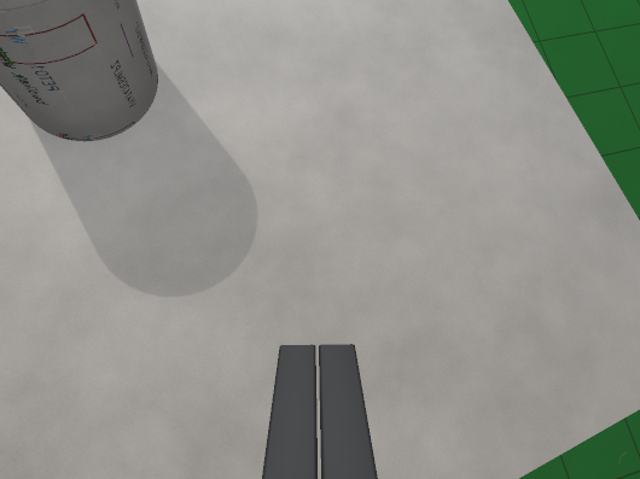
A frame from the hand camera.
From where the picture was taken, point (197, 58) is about 28.4 cm away.
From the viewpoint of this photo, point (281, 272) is 26.1 cm away.
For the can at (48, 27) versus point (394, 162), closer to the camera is the can at (48, 27).
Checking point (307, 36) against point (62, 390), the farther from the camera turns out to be point (307, 36).
